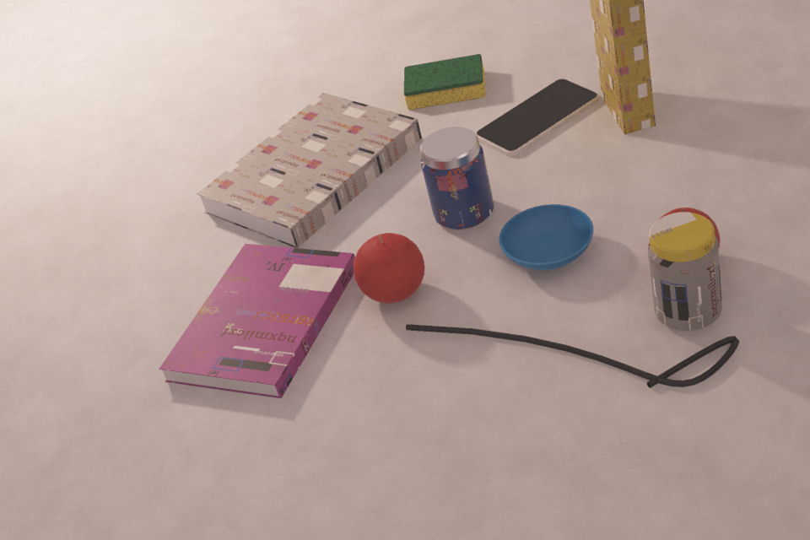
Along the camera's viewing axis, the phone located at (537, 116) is 1.6 m out.
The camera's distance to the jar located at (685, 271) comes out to 1.2 m.
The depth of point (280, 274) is 1.5 m.
